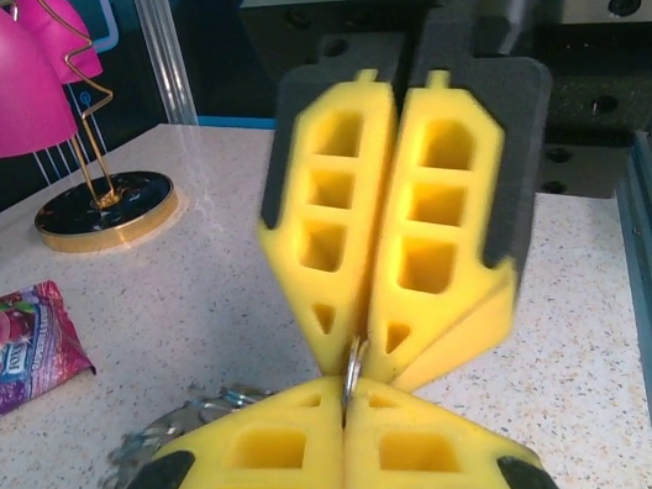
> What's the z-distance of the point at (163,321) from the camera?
40.4 centimetres.
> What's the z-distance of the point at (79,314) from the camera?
42.4 centimetres.
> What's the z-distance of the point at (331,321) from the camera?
9.8 centimetres.
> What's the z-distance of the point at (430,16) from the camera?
9.7 centimetres.
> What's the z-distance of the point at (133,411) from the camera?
33.0 centimetres.
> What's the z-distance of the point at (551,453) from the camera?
27.0 centimetres.
